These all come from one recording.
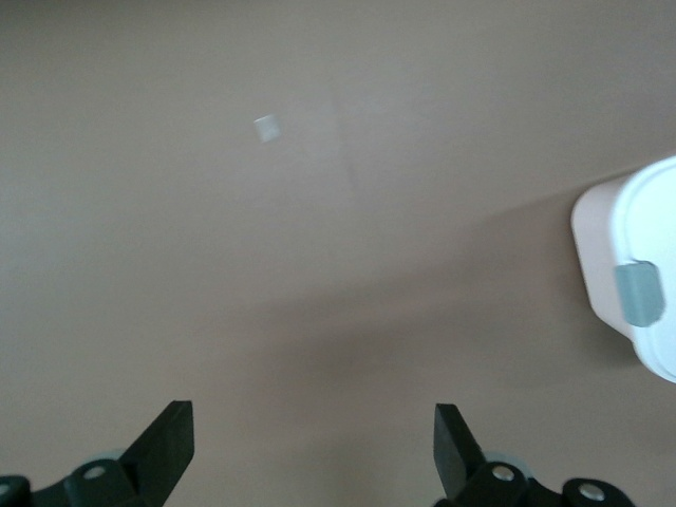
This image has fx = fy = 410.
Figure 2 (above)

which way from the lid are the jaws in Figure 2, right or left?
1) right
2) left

2) left

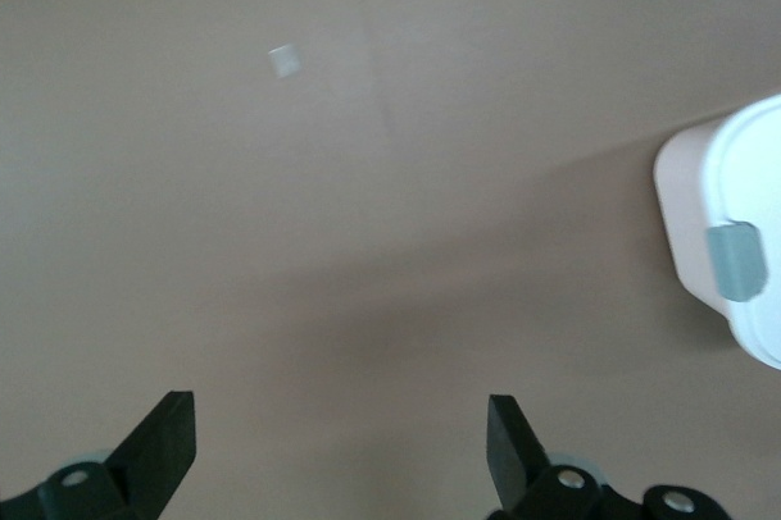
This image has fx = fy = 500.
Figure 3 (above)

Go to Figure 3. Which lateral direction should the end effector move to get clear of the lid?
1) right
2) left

2) left

